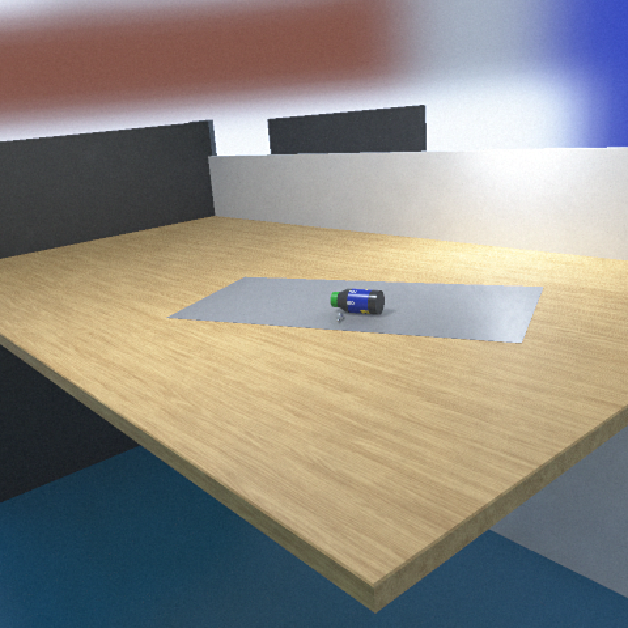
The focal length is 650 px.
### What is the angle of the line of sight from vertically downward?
73°

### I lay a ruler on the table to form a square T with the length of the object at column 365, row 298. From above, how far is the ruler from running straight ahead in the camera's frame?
27°

